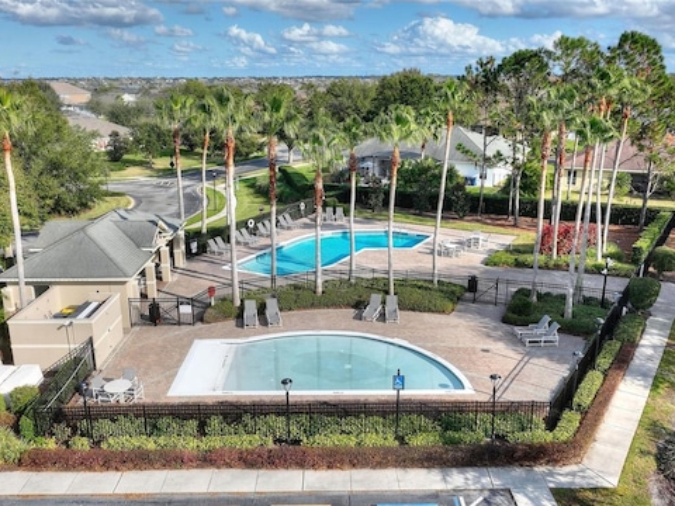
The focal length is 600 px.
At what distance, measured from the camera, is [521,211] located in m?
47.6

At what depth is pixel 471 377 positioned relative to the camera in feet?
68.7

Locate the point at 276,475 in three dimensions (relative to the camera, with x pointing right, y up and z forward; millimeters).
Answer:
(-1611, -5860, 15726)

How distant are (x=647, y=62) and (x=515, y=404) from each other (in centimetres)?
2167

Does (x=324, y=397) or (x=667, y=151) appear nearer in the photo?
(x=324, y=397)

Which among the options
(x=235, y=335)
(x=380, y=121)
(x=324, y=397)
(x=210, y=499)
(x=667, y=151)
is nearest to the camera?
(x=210, y=499)

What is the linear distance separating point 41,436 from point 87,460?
7.02 ft

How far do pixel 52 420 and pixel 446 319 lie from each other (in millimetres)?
15906

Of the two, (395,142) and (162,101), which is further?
(162,101)

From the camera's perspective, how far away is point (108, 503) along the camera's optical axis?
1464 centimetres

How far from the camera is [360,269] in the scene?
111ft

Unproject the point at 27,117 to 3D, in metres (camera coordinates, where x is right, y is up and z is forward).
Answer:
(-12.20, 5.34, 23.26)

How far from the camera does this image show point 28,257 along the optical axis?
85.2 ft

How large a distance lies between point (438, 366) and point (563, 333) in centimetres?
641

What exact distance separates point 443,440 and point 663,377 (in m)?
9.38

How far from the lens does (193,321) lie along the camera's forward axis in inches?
1023

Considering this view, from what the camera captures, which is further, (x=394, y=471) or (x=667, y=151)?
(x=667, y=151)

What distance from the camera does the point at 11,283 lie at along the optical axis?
80.4 ft

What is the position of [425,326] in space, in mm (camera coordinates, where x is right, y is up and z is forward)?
(3709, -3123, 25475)

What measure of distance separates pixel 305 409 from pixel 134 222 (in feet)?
50.2

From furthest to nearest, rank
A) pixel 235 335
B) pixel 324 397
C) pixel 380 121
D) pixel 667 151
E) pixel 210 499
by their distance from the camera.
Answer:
pixel 667 151 > pixel 380 121 > pixel 235 335 > pixel 324 397 > pixel 210 499

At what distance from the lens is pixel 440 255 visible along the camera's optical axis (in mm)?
36567

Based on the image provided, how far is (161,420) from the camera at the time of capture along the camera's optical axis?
1717 centimetres
